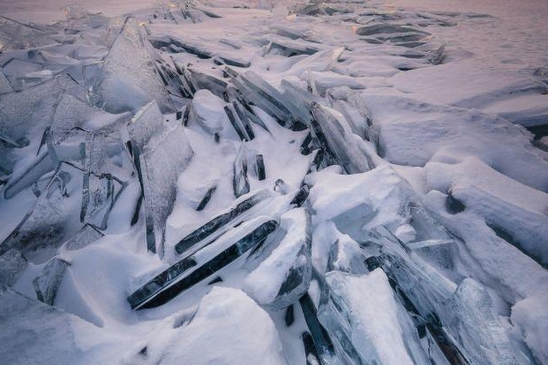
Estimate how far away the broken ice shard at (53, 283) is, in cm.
131.2
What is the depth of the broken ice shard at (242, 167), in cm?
206.1
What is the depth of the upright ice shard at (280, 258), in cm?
124.9
